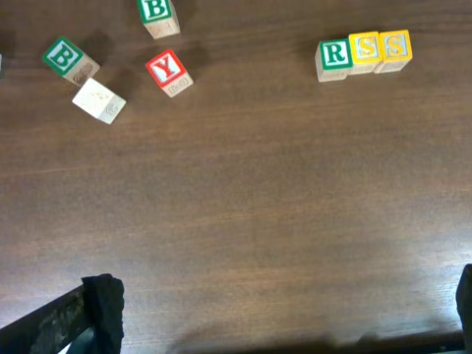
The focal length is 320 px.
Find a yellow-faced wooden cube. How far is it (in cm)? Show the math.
Location: (364, 40)
Edges: (351, 53), (380, 53)
Apparent size = 380 - 351 = 29 px
Physical size ≈ 2.8 cm
Depth = focal length · physical size / apparent size = 320 · 2.8 / 29 = 30.9 cm
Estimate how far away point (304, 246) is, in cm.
33.1
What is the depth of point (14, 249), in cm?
32.3
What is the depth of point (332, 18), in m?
0.348
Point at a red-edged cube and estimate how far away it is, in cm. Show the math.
Location: (165, 67)
Edges: (156, 82), (182, 64)
Apparent size = √((182 - 156)² + (82 - 64)²) = 32 px
Physical size ≈ 3.0 cm
Depth = focal length · physical size / apparent size = 320 · 3.0 / 32 = 30.0 cm
